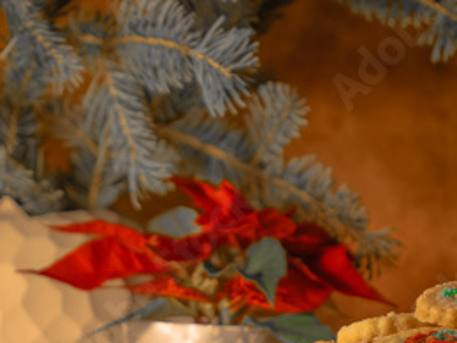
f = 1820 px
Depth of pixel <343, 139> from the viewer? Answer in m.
1.151
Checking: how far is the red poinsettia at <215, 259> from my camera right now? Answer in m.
0.944
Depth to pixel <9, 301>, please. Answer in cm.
100.0
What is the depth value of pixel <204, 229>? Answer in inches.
37.2
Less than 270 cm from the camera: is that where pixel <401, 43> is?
yes
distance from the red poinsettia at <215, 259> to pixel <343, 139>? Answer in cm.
23.9
